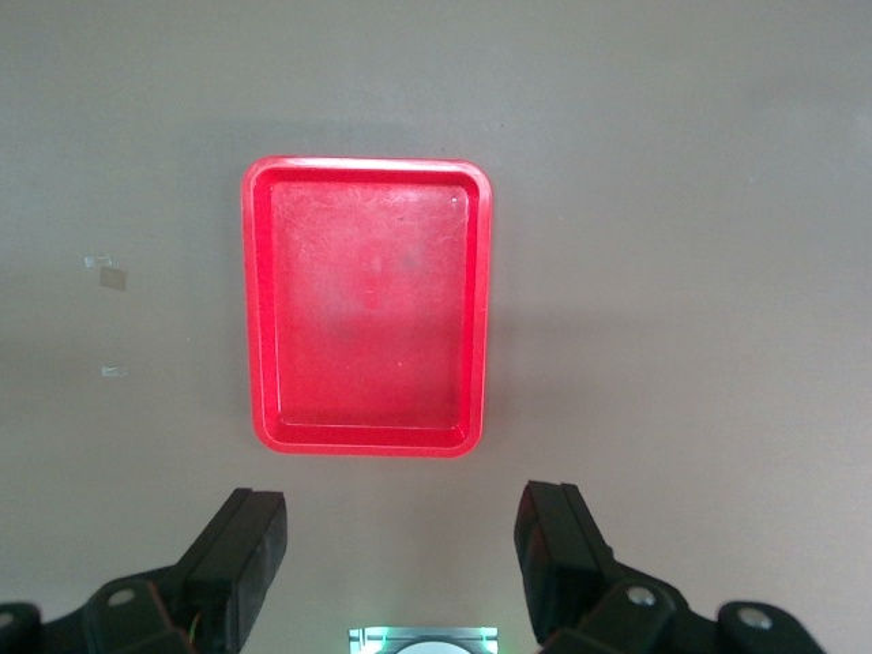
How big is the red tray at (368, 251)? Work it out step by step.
Physical size ≈ 32.9 cm
Edge pixels: (360, 453), (367, 159)
Size in the image = √((367 − 360)² + (453 − 159)²) = 294 px
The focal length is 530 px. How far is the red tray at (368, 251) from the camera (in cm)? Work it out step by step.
Distance = focal length × physical size ÷ size in the image = 530 × 32.9 ÷ 294 = 59.3 cm
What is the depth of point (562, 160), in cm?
57.1
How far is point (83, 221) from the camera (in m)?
0.59
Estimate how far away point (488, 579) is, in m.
0.68
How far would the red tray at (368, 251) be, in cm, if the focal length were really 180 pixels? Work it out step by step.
Distance = focal length × physical size ÷ size in the image = 180 × 32.9 ÷ 294 = 20.1 cm
